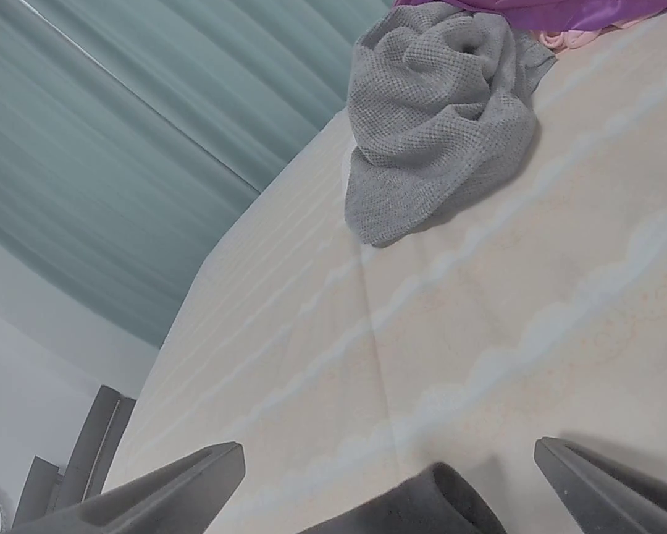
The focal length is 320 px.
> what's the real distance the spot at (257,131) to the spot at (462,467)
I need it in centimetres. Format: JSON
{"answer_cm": 152.6}
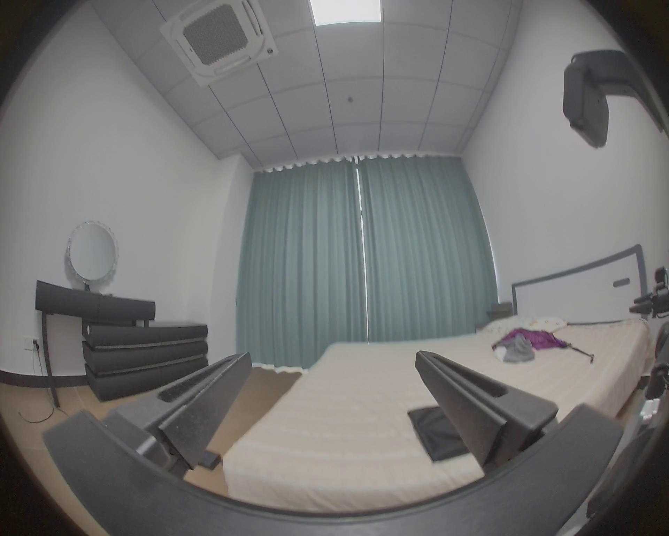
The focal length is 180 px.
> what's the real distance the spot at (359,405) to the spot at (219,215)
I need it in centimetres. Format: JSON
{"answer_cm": 239.4}
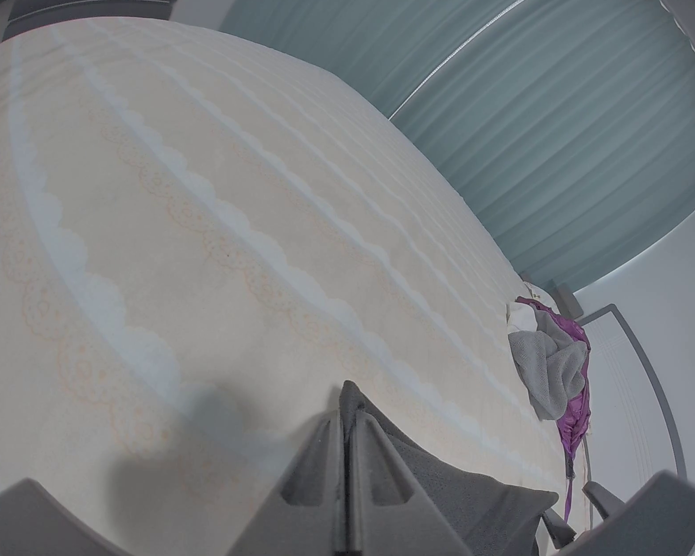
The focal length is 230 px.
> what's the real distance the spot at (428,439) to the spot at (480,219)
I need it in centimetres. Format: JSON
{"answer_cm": 151.7}
